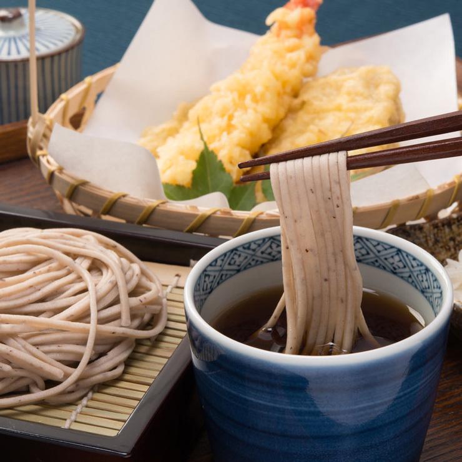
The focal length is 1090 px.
Give the range difference of the fried tempura piece at (340, 108) relative to the dark broth liquid at (273, 339). (Unit: inches) Digits only.
7.6
From the camera's point of view, is the spot at (441, 100) or the soba noodle at (318, 255) farther away?
spot at (441, 100)
How far from the camera would you say the spot at (291, 380) is (inches)? Digits only.
12.4
